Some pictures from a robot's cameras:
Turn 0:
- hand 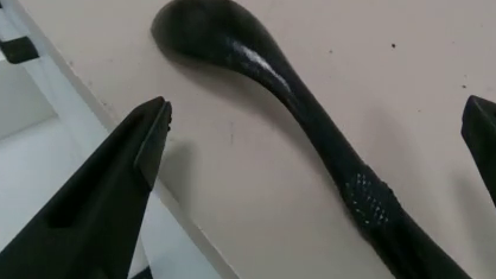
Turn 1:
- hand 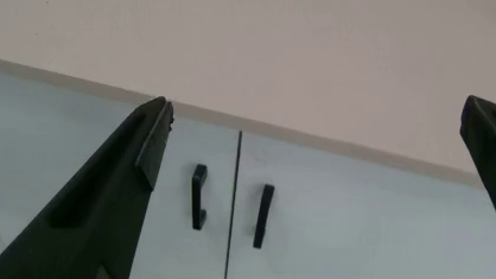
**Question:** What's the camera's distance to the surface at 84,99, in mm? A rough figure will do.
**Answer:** That's 460 mm.

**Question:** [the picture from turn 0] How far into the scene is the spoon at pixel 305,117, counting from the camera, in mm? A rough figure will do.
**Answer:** It's about 126 mm away.

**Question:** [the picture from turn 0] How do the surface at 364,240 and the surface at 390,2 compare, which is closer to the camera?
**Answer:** The surface at 364,240 is in front.

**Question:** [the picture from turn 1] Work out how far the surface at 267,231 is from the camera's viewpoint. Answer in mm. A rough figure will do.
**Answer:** It's about 573 mm away.

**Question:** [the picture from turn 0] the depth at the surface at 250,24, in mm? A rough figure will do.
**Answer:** Close to 136 mm.

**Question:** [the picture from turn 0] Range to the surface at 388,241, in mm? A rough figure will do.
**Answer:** About 110 mm from the camera.

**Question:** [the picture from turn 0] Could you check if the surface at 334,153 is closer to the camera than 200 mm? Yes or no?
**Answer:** Yes

